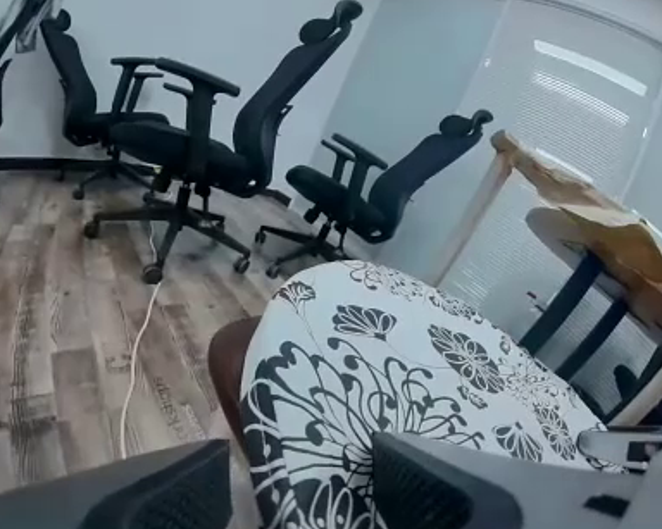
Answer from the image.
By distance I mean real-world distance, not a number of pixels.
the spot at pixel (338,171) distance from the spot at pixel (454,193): 0.75 m
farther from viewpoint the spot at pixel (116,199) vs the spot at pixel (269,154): the spot at pixel (116,199)
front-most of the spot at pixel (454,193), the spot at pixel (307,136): the spot at pixel (454,193)
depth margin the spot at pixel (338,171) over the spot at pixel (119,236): 0.67 m
